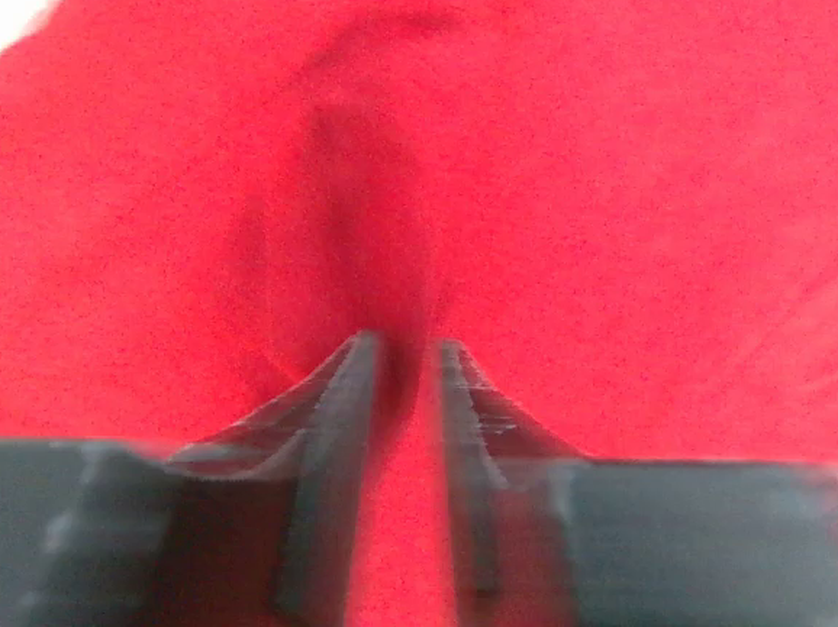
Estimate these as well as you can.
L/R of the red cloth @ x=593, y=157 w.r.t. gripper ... right
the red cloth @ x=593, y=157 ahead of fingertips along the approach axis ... 98 millimetres
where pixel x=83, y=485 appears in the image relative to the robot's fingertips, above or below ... below
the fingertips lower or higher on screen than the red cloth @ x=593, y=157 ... lower
